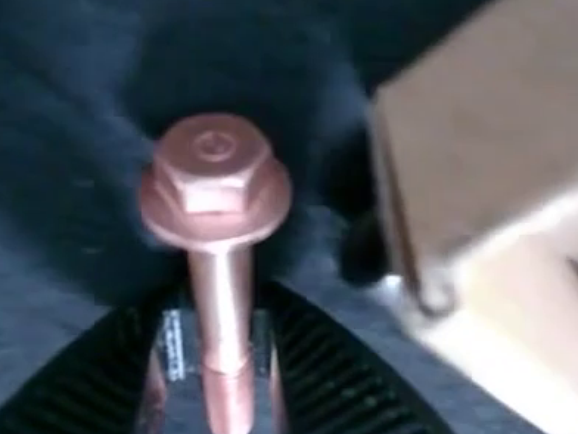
Of the surface at <83, 273> and the surface at <260, 86>, the camera is closer to the surface at <260, 86>.
The bolt at <211, 285> is at a depth of 10.6 cm.
A string stretched from the bolt at <211, 285> to the surface at <157, 204> would measure 1.8 cm.
The surface at <214, 98> is at a depth of 10.4 cm.
The surface at <65, 247> has a depth from the camera of 12.1 cm.
Along the camera's viewing axis, the surface at <86, 309> is 13.0 cm out.
The camera is separated from the surface at <300, 47> by 10.1 cm.
The distance between the camera and the surface at <157, 204> comes out to 9.5 cm.
